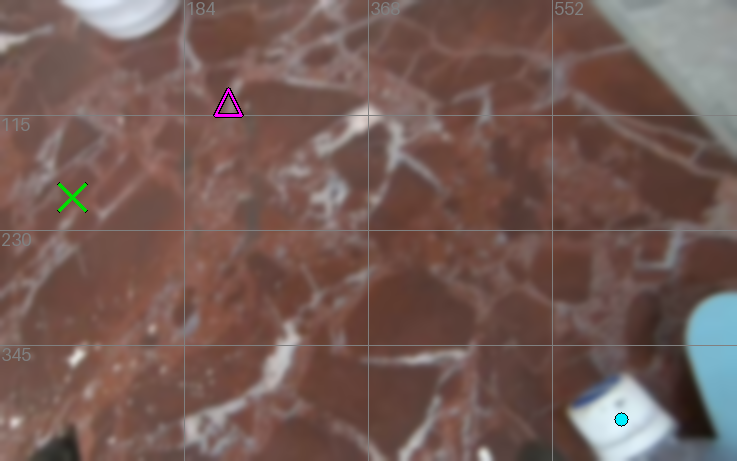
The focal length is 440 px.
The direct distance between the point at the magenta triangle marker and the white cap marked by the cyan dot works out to 28.2 cm.
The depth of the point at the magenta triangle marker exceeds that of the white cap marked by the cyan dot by 11.1 cm.
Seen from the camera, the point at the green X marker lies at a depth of 29.0 cm.
